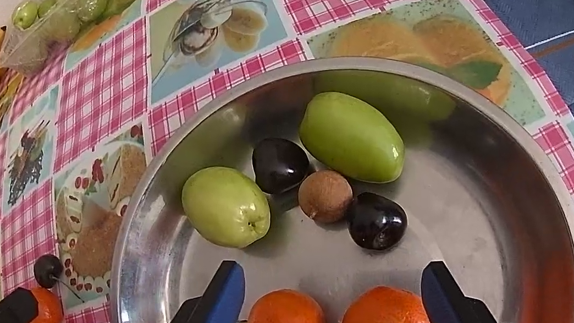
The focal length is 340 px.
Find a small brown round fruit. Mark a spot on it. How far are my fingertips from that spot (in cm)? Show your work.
Where the fingertips would meet: at (333, 273), depth ≈ 12.9 cm
Small brown round fruit: at (324, 193), depth ≈ 15.2 cm
Forward = object depth - fingertip depth = 15.2 - 12.9 = 2.3 cm
Right of the fingertips ≈ -0.4 cm
Down from the fingertips ≈ -3.1 cm
Straight-line distance = sqrt(forward^2 + right^2 + down^2) = sqrt(2.3^2 + (-0.4)^2 + (-3.1)^2) = 3.9 cm
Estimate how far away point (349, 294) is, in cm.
15.7
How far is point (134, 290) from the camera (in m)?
0.152
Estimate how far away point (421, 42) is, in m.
0.194
